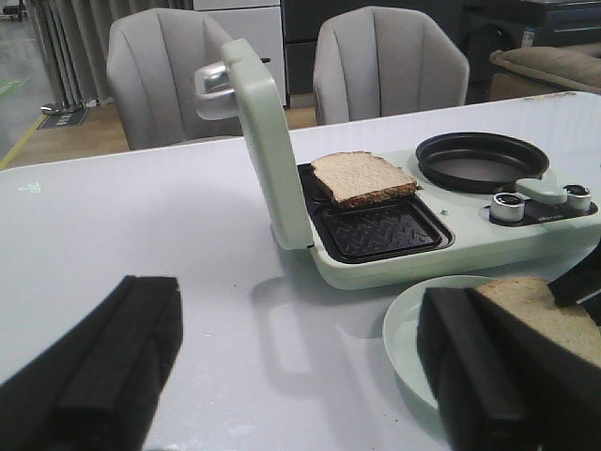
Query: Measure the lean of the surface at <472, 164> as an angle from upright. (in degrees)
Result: 89
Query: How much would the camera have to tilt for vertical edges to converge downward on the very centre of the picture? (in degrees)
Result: 58
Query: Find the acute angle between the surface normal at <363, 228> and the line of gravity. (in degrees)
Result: 2
